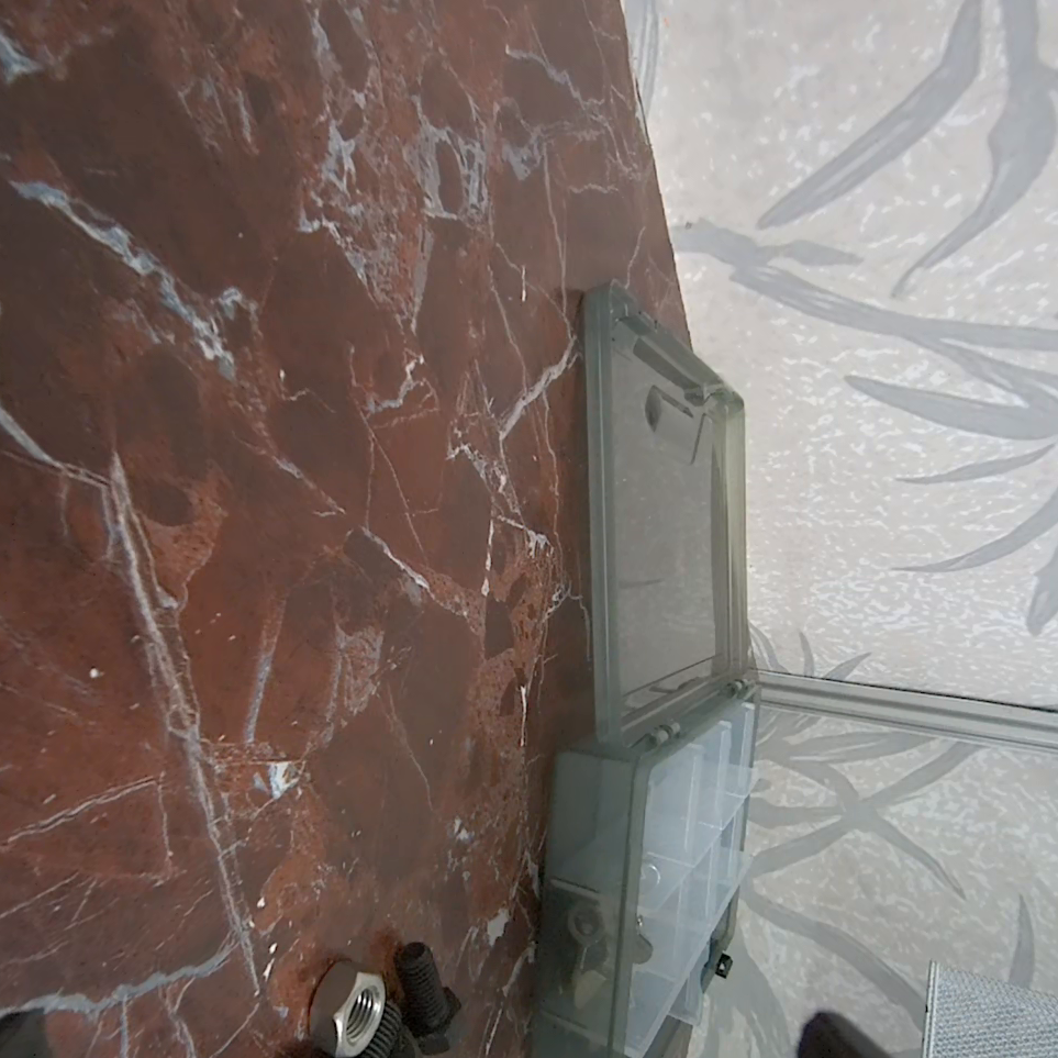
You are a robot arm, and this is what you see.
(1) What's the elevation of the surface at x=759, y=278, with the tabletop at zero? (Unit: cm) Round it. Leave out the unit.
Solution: 4
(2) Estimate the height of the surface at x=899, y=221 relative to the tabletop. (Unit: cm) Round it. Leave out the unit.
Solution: 11
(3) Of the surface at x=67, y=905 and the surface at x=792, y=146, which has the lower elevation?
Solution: surface at x=67, y=905
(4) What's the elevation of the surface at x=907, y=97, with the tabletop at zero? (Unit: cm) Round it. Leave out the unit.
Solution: 11
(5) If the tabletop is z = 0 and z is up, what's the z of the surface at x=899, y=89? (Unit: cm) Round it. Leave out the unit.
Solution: 11
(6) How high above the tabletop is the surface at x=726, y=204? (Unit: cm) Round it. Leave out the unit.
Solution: 2
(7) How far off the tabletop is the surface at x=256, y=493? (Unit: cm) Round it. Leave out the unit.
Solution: 0
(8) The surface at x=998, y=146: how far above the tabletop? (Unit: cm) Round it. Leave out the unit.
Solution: 15
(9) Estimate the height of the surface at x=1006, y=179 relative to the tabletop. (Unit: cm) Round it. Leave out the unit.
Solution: 16
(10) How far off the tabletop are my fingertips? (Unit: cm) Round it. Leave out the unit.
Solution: 10
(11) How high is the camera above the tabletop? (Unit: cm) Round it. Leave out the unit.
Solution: 14
